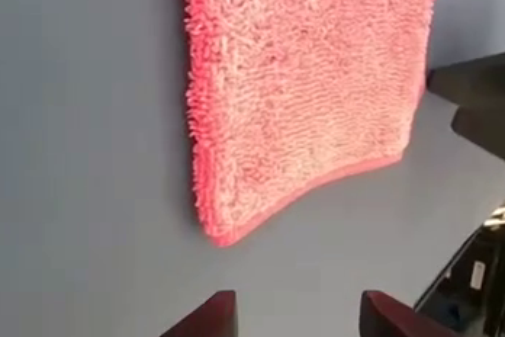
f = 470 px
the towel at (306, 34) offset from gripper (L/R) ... 8 mm right.
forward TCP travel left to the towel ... 83 mm.
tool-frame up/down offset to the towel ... 65 mm up.
